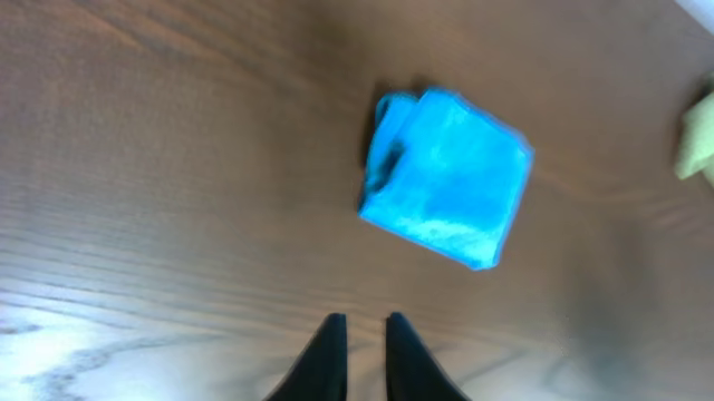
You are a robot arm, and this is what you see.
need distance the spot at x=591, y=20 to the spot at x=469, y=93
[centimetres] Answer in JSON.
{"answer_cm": 22.8}
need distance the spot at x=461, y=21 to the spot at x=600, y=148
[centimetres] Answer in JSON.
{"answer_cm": 24.4}
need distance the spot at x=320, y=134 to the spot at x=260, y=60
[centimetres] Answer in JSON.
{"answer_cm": 7.0}
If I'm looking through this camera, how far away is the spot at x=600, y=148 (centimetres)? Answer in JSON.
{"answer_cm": 44.2}
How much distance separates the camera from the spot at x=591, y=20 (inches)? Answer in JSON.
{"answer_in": 17.3}
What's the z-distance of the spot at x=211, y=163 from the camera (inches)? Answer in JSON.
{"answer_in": 10.0}
